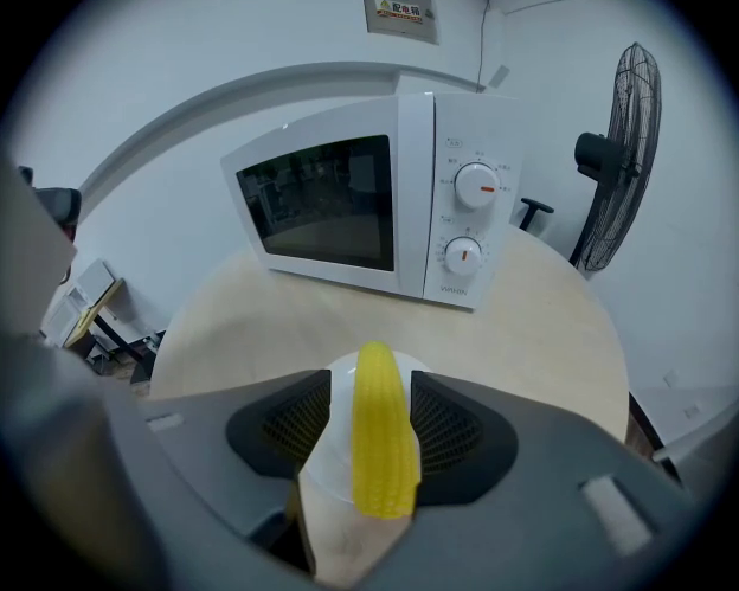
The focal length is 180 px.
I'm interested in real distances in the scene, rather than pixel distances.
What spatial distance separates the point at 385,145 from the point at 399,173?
0.04 meters

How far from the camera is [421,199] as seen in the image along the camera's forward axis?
0.15m

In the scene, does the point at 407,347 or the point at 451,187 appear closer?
the point at 451,187

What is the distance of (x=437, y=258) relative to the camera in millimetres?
198

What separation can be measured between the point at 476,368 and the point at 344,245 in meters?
0.24

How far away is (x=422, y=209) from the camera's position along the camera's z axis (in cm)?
16.2

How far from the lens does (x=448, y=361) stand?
197mm

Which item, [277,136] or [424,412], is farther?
[277,136]

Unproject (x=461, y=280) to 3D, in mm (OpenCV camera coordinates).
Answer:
(114, -18, 206)

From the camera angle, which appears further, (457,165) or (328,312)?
(328,312)

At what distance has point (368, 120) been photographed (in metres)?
0.13

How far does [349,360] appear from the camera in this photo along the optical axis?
19.9 centimetres

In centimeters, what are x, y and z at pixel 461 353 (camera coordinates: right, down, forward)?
(11.2, 7.2, 20.1)

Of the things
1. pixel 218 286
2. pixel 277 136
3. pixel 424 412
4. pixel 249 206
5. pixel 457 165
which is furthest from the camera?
pixel 218 286

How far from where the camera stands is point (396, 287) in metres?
0.26

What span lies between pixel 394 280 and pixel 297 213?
0.18 meters

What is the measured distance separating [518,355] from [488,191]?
19.9cm

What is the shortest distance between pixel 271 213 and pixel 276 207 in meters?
0.02

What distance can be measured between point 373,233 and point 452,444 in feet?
0.71

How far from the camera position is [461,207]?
0.490 ft

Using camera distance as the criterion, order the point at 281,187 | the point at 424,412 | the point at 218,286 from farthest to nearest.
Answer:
1. the point at 218,286
2. the point at 281,187
3. the point at 424,412

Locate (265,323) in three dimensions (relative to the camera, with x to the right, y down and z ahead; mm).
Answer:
(-169, 47, 269)

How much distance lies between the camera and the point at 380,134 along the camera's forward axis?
13.5cm
